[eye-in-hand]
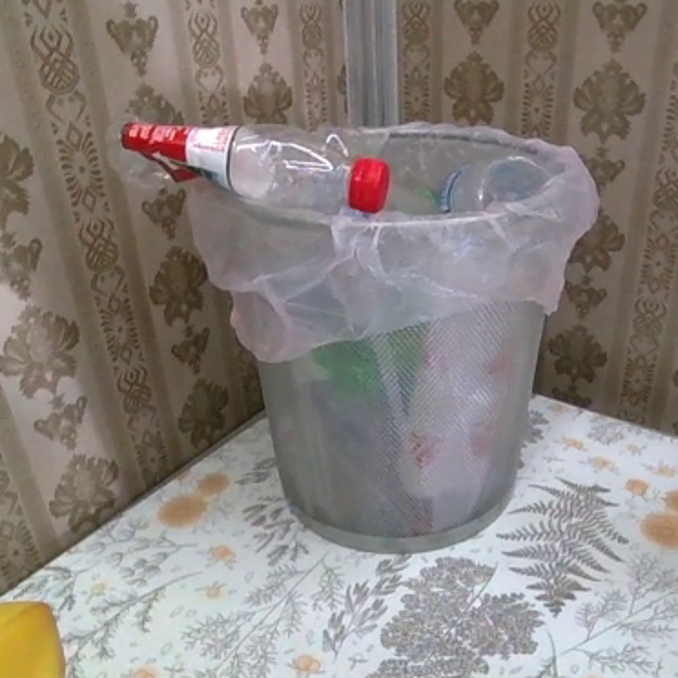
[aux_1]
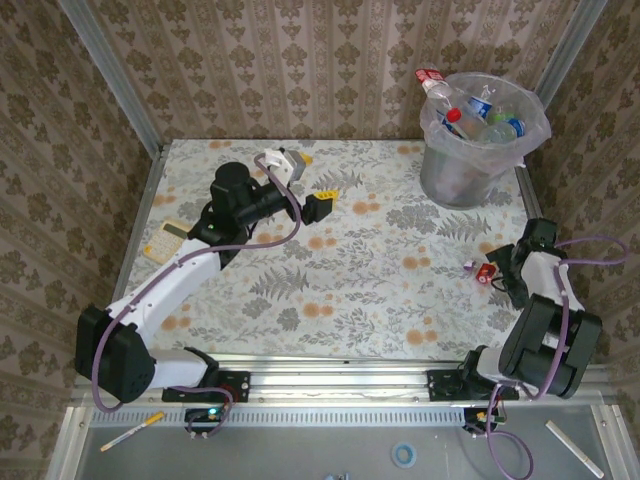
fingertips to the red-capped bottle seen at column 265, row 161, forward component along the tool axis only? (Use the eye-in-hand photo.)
36.0 cm

